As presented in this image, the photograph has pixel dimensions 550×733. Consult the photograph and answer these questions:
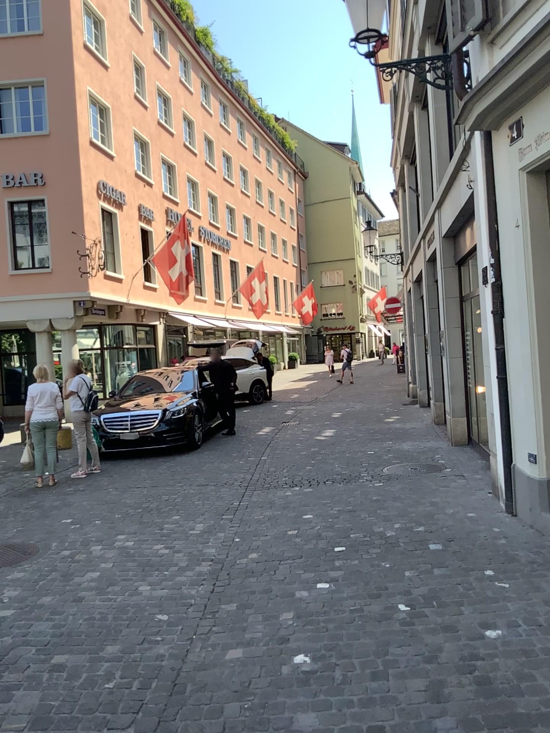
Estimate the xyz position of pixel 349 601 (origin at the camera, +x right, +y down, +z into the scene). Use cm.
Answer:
(44, 143, 368)

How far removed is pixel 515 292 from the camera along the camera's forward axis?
4.68 meters

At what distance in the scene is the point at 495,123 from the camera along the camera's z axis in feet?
15.9

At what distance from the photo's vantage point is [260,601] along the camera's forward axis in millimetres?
3801

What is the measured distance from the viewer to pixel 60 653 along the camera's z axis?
330 cm

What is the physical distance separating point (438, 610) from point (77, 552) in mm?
2937

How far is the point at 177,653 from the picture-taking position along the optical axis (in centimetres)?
324

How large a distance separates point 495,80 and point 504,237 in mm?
1167

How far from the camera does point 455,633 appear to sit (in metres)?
3.17

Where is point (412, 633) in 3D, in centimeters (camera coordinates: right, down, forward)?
(72, 142, 321)

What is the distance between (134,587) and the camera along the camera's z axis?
13.7 ft

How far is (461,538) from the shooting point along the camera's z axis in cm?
463

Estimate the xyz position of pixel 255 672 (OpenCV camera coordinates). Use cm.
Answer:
(-10, 151, 298)

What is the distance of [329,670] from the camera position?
2941 millimetres
